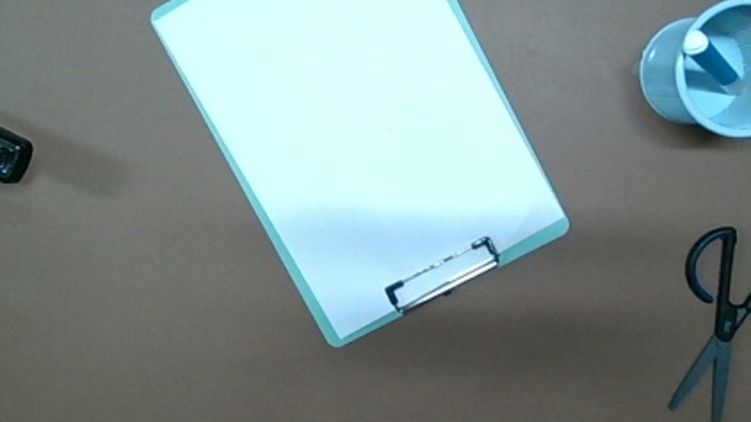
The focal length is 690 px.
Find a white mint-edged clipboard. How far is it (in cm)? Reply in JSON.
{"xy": [330, 59], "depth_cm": 54.3}
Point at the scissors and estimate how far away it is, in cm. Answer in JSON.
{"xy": [728, 314], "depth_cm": 55.4}
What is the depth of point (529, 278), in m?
0.561
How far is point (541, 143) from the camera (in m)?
0.548
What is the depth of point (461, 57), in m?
0.540
